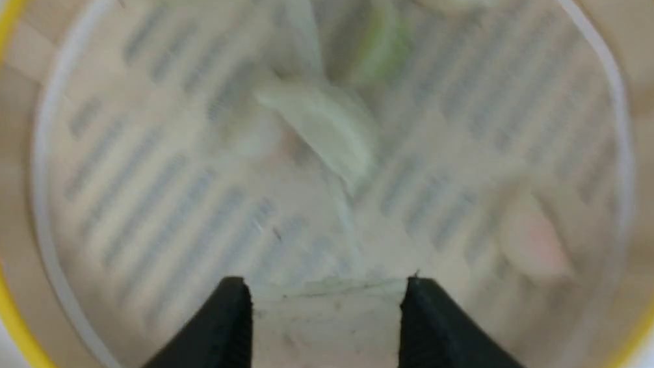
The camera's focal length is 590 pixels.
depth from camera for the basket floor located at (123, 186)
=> Estimated at 22.1 cm.
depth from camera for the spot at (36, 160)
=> Estimated at 21.4 cm.
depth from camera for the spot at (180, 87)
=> Estimated at 22.6 cm.
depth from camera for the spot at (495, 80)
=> Estimated at 23.7 cm.
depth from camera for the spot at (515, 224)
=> Estimated at 23.3 cm.
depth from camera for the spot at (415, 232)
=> Estimated at 23.1 cm.
